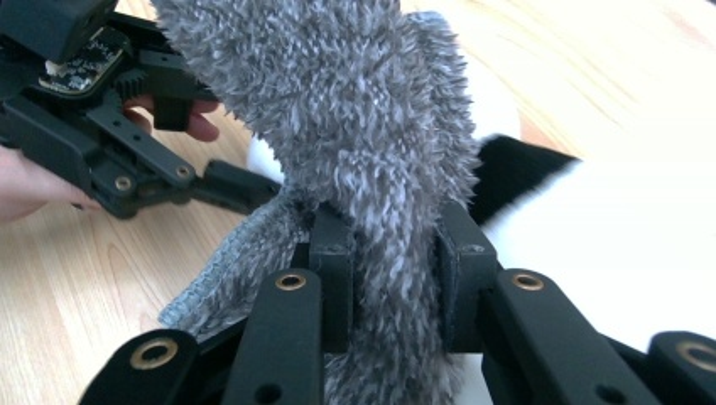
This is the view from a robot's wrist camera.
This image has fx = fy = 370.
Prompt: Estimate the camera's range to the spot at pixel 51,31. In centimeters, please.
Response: Around 12.5 centimeters

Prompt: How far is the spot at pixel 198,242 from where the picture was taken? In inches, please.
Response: Around 9.9 inches

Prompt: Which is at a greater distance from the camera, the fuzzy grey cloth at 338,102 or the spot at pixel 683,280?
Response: The spot at pixel 683,280

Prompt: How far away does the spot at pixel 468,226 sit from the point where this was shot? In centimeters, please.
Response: Around 8.3 centimeters

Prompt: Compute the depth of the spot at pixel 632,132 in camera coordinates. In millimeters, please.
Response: Around 250 millimeters

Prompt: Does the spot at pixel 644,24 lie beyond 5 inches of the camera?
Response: Yes

